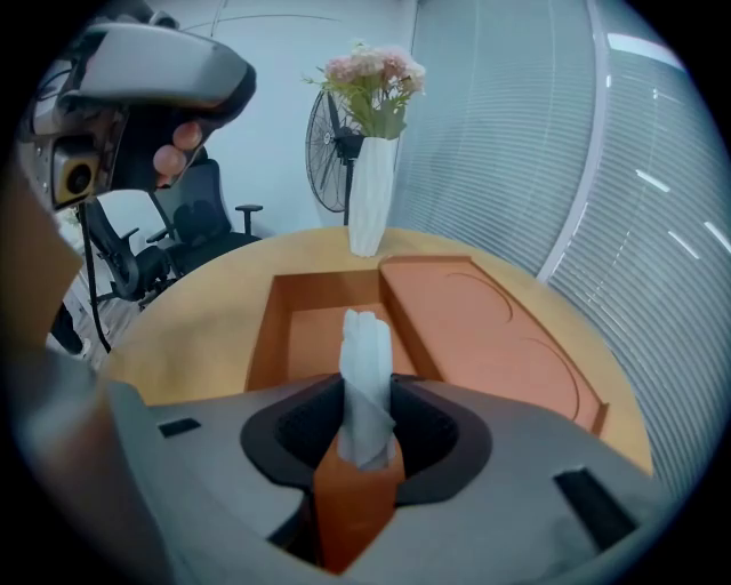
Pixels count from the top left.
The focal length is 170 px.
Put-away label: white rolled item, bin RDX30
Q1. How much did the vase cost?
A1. The photo can't tell me what the vase cost.

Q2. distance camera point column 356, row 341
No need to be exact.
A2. 11 cm

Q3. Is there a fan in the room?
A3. Yes, there is.

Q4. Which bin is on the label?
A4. The label says bin RDX30.

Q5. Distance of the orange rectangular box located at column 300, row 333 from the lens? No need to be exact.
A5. 19 cm

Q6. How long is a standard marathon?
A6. A standard marathon is about 42.2 kilometres long.

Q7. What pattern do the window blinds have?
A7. Thin horizontal lines

